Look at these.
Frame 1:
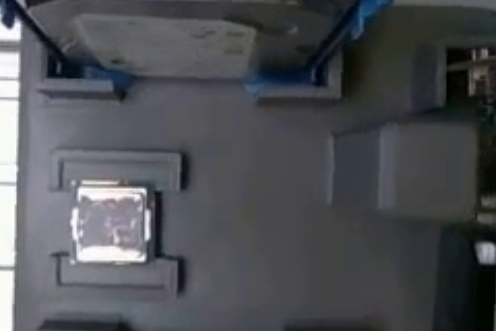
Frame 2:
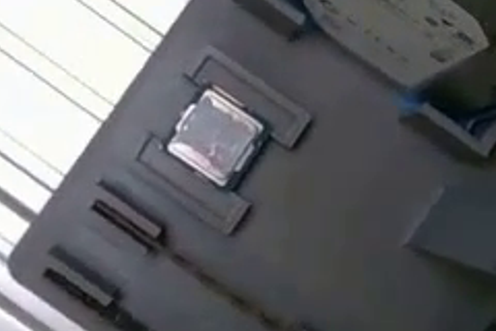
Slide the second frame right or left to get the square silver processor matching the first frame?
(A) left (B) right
A
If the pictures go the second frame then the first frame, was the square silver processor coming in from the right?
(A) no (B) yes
B
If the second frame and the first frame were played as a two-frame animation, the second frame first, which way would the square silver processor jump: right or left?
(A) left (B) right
A
